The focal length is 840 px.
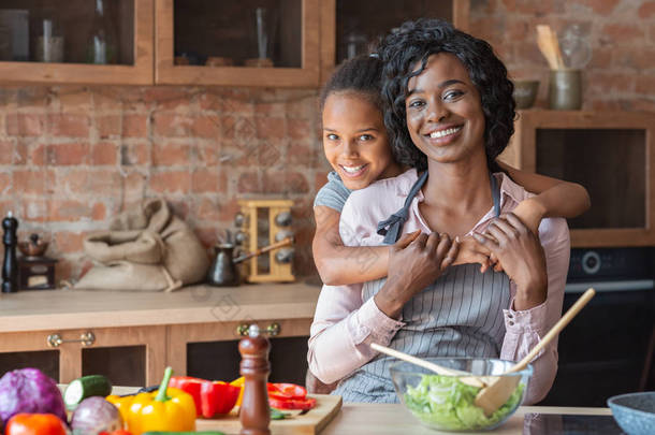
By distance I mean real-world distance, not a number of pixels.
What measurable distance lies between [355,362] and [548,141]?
1.80 metres

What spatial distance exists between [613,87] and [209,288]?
206cm

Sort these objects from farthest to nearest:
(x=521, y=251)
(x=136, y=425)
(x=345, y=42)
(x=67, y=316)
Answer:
1. (x=345, y=42)
2. (x=67, y=316)
3. (x=521, y=251)
4. (x=136, y=425)

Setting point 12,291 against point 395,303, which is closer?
point 395,303

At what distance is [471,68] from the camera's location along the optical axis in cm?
169

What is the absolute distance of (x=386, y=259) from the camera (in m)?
1.65

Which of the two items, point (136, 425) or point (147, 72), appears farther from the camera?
point (147, 72)

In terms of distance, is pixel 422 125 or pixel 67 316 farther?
pixel 67 316

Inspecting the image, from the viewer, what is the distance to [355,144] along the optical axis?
1996 millimetres

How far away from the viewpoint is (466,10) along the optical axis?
3252 mm

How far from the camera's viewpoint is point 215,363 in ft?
9.39

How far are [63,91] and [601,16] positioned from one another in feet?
7.80

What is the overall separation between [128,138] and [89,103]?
20 cm

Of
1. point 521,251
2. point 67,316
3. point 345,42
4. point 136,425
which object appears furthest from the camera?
point 345,42

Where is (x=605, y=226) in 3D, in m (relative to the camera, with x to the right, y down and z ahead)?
(1.08, 0.03, 3.28)

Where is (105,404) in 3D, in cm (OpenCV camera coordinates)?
(-32, 27, 119)

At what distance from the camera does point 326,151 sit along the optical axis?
6.78ft

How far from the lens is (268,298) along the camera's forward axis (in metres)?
2.99

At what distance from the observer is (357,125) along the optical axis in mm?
1984

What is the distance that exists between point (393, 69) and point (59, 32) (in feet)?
5.40

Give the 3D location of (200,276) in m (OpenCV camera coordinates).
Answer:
(-0.49, 0.23, 3.25)

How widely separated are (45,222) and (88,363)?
801 millimetres

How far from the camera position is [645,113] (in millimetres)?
3326
